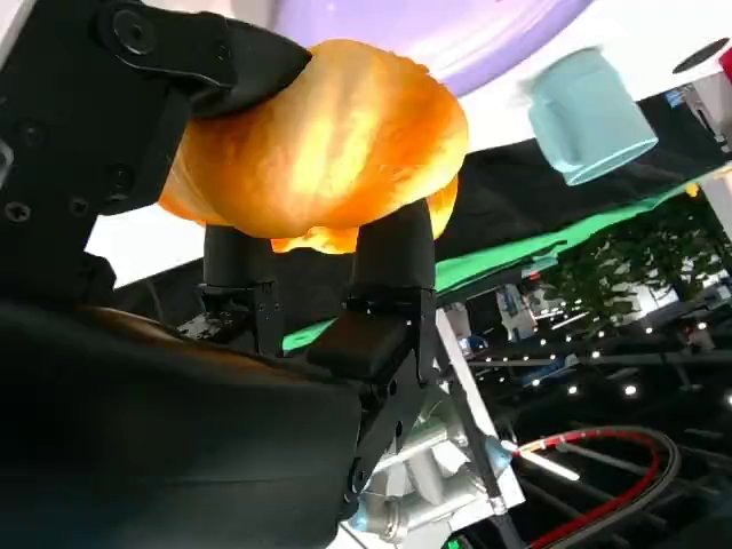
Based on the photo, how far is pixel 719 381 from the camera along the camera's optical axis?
3.81m

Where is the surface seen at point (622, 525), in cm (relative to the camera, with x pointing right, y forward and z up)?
(195.3, 337.8, -188.5)

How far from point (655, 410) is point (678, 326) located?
0.80 meters

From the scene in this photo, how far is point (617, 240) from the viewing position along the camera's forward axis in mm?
4011

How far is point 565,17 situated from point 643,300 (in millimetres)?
4476

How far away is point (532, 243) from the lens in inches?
35.72

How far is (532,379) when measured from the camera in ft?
15.61

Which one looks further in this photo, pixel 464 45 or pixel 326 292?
pixel 326 292

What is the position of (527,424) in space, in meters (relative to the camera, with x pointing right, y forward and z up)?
(1.713, 4.738, -1.555)

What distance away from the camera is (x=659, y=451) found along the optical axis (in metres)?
3.79

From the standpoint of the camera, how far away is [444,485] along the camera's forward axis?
1.61 m

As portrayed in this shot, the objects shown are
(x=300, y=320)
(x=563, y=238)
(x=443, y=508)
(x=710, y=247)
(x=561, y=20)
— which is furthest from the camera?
(x=710, y=247)

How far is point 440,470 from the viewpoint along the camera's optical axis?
63.94 inches

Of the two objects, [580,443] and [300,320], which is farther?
[580,443]

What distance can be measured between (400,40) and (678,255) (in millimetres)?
4494

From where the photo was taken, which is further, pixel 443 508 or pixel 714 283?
pixel 714 283

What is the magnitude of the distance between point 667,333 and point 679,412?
0.71m

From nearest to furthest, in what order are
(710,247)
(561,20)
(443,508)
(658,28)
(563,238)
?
(561,20)
(658,28)
(563,238)
(443,508)
(710,247)

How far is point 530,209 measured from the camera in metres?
0.87

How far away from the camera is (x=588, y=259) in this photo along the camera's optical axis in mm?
4043

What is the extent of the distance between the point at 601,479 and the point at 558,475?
14.23 inches

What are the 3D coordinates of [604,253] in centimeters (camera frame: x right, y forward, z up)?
(213.5, 399.8, 22.8)

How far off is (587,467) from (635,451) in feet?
1.48
